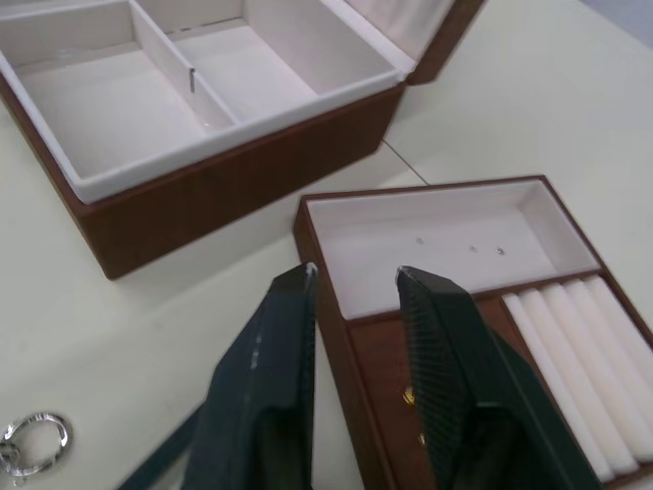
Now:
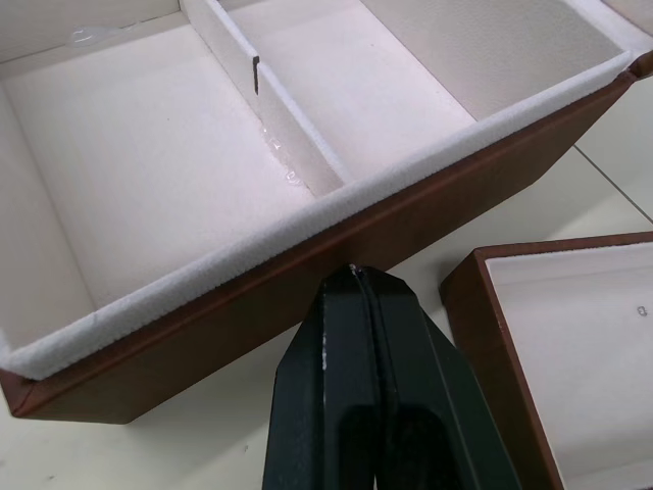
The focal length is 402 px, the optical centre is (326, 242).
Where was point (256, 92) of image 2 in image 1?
[192, 91]
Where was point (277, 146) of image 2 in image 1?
[206, 124]
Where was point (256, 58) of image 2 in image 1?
[192, 69]
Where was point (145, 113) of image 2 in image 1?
[115, 104]
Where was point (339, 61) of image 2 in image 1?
[247, 76]
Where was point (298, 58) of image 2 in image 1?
[219, 73]
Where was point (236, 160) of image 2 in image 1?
[179, 134]
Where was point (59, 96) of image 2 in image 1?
[51, 92]
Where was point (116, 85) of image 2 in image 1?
[92, 86]
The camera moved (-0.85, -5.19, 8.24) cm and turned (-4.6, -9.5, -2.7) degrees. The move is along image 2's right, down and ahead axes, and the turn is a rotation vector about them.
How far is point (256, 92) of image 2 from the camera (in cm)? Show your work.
Same point in image 1: (192, 91)
Lens distortion: small
With the camera's turn undone = (192, 91) rotated by (4.6, 9.5, 2.7) degrees = (267, 55)
Shift in y = 55 − 92 = -37 px
Pixels from centre = 55 − 242 = -187 px
Depth = (focal length × move down − pixels from centre × move ahead) / shift = (402 × (-5.19) − (-187) × 8.24) / (-37) = (-2086.38 − (-1540.88)) / (-37) = -545.5 / (-37) = 14.7 cm
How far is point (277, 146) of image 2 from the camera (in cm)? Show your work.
Same point in image 1: (206, 124)
Lens distortion: small
With the camera's turn undone = (206, 124) rotated by (4.6, 9.5, 2.7) degrees = (280, 89)
Shift in y = 89 − 146 = -57 px
Pixels from centre = 89 − 242 = -153 px
Depth = (focal length × move down − pixels from centre × move ahead) / shift = (402 × (-5.19) − (-153) × 8.24) / (-57) = (-2086.38 − (-1260.72)) / (-57) = -825.66 / (-57) = 14.5 cm
